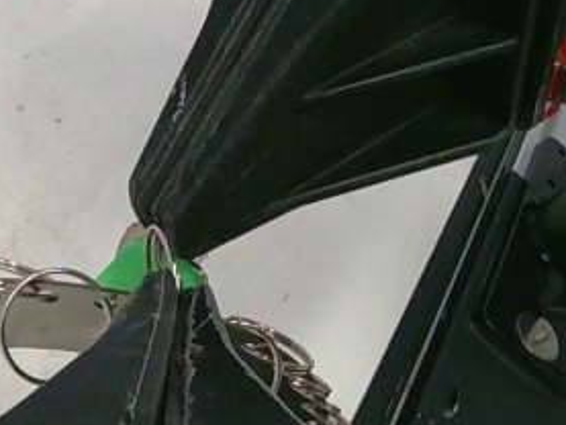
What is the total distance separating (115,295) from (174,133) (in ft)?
0.12

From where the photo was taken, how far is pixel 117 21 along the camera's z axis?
41.7cm

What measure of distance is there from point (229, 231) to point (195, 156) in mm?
18

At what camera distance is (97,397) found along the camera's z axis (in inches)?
3.46

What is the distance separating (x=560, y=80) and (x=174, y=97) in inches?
3.22

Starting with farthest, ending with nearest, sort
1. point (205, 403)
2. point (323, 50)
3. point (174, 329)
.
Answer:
point (323, 50) > point (174, 329) > point (205, 403)

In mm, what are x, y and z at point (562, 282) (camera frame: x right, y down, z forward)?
(163, 41, 490)

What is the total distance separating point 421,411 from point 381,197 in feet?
0.41

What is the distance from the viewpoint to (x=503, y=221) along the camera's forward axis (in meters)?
0.51

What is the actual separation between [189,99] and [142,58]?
265mm

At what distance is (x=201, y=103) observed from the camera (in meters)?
0.16

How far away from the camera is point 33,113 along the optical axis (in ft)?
1.17

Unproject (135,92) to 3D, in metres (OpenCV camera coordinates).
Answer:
(-0.074, -0.060, 0.399)

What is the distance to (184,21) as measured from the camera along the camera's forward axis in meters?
0.45

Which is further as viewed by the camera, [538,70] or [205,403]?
[538,70]

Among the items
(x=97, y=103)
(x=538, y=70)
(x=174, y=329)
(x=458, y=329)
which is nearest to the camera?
(x=174, y=329)

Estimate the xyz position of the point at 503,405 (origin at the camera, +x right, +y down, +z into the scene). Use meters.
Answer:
(0.113, 0.100, 0.429)

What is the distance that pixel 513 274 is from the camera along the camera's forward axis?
0.48 m

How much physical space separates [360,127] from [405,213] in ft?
1.02

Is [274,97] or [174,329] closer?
[174,329]

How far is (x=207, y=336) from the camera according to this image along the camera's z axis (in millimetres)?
112

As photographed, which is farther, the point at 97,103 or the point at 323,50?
the point at 97,103

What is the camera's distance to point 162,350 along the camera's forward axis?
0.344 feet
